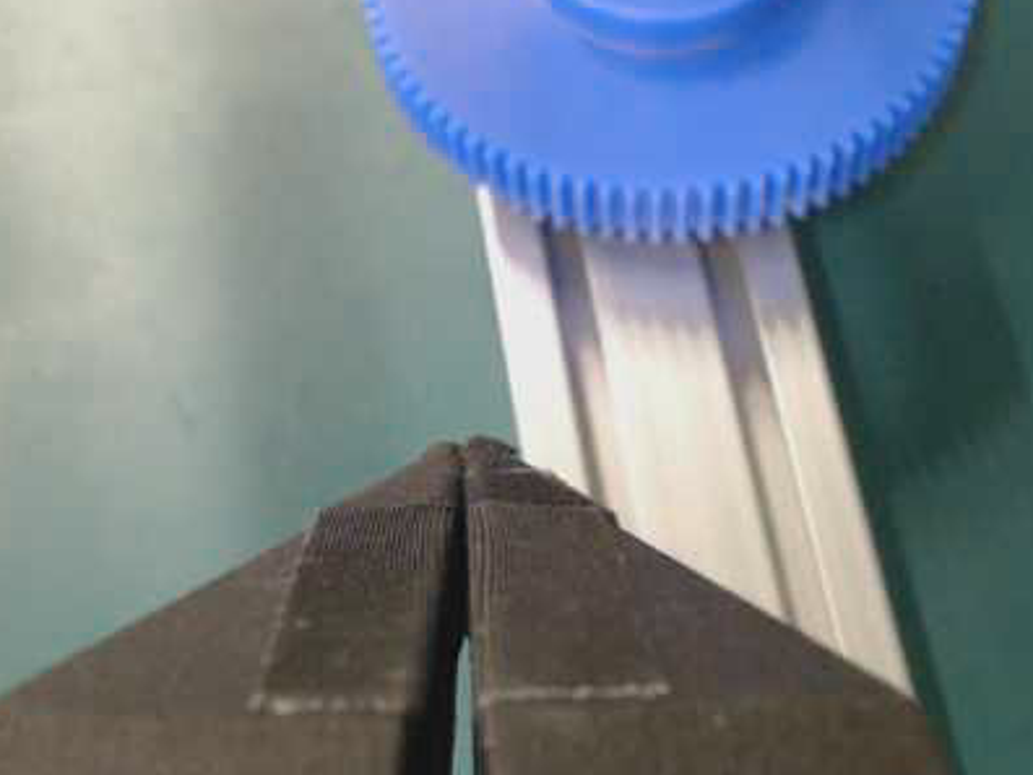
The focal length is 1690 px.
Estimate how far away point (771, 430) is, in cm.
33.3
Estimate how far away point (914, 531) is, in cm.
33.0
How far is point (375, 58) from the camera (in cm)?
39.3
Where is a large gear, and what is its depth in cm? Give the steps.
Position in the image: (709, 74)
Edge pixels: (368, 19), (969, 19)
Apparent span = 969 - 368 = 601 px
True span ≈ 11.4 cm
Distance from the camera = focal length · true span / apparent span = 1690 · 11.4 / 601 = 32.1 cm
